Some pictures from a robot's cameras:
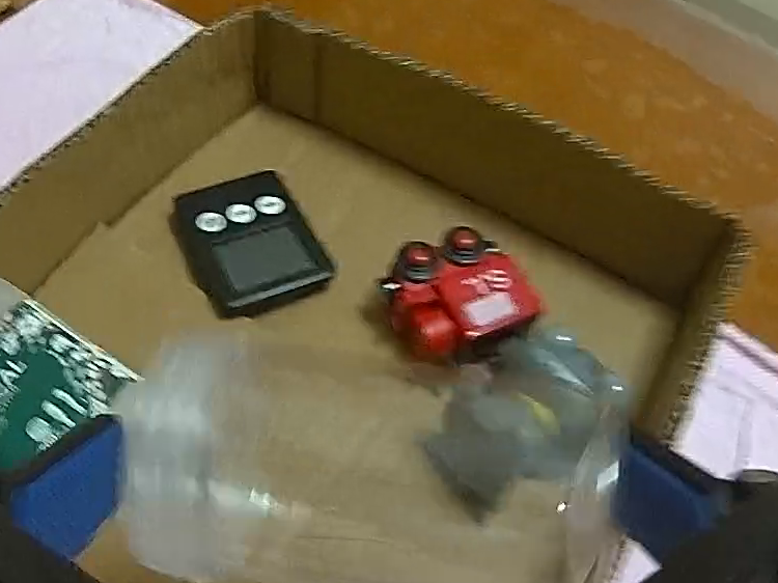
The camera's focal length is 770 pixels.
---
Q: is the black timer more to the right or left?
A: left
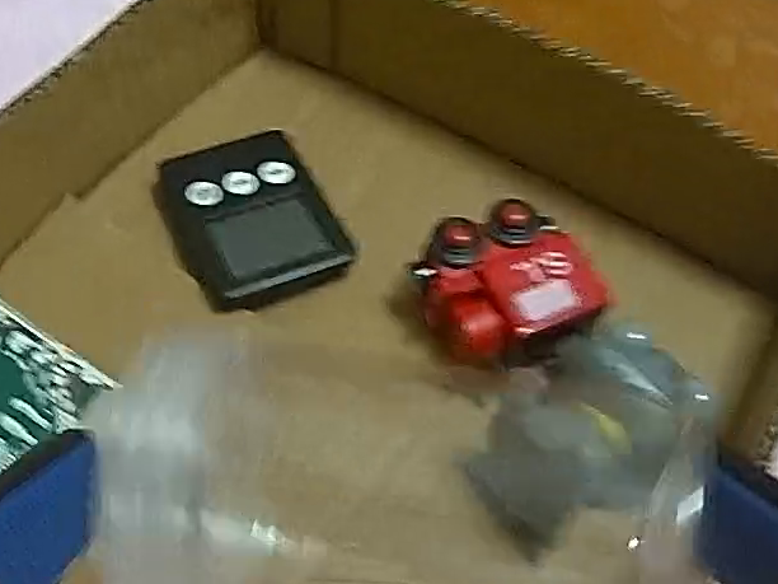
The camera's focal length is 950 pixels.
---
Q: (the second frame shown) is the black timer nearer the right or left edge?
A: left
